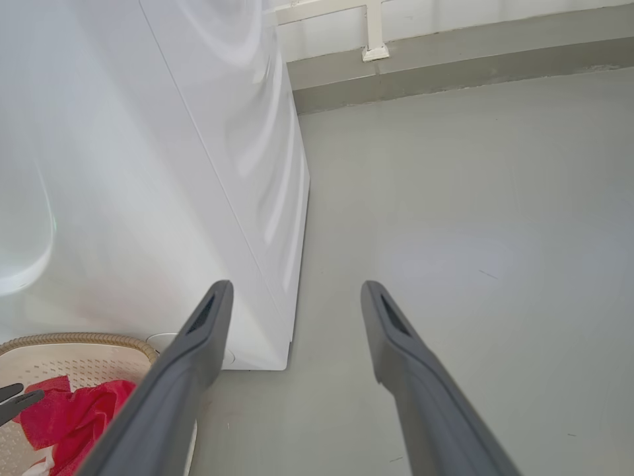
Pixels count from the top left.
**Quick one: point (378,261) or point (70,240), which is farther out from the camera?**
Point (378,261) is deeper.

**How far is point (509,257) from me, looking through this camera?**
Around 522 millimetres.

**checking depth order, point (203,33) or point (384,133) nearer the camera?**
I'd say point (203,33).

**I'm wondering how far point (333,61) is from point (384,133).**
Roughly 378 millimetres in a straight line.

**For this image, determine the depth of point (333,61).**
It's roughly 1061 millimetres from the lens.

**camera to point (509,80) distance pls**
Depth: 914 millimetres.

